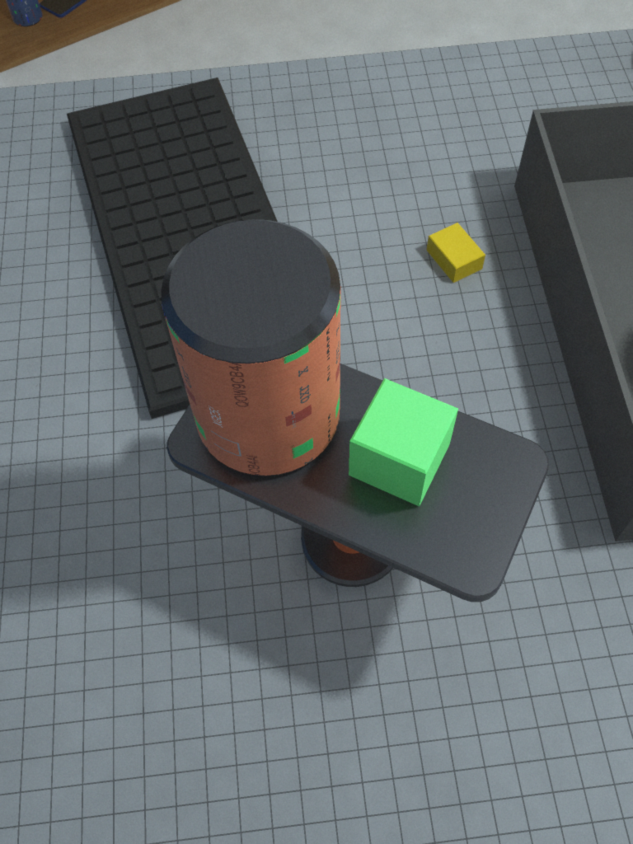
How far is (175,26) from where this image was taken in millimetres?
1939

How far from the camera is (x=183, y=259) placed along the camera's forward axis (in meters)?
0.36

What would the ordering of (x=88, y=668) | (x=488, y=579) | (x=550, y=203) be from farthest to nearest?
(x=550, y=203)
(x=88, y=668)
(x=488, y=579)

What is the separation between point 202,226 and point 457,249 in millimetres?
190

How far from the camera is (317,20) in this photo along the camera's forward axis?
1941mm

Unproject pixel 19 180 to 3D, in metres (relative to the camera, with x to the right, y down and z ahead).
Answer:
(-0.239, -0.194, 0.698)

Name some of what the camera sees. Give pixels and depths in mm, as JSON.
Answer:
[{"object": "cube", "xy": [401, 441], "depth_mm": 399}]

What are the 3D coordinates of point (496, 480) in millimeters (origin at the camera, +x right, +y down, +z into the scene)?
(89, 29, 430)

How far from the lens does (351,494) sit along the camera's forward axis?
0.43 m

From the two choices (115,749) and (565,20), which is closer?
(115,749)

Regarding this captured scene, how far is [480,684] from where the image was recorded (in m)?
0.50

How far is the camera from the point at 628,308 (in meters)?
0.62

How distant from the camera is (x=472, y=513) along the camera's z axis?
42.1cm

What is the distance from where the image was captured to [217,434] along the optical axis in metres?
0.41

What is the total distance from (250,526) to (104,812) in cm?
18.0

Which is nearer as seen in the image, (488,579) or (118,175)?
(488,579)

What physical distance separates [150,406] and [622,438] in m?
0.30

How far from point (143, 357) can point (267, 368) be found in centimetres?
27.0
